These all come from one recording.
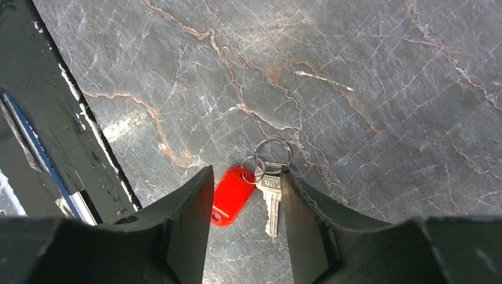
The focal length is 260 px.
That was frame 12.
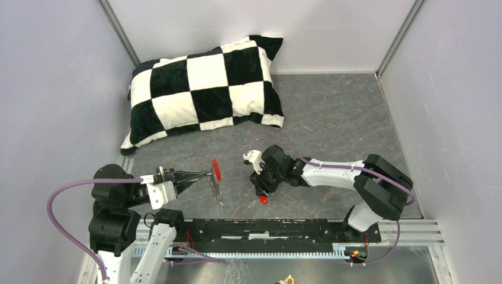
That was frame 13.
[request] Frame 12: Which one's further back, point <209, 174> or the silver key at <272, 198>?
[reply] The silver key at <272, 198>.
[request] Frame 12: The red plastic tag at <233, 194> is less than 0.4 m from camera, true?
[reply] Yes.
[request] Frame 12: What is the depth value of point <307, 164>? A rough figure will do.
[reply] About 0.16 m.
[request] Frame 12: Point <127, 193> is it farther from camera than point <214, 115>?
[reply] Yes.
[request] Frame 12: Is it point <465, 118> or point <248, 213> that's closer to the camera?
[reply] Point <465, 118>.
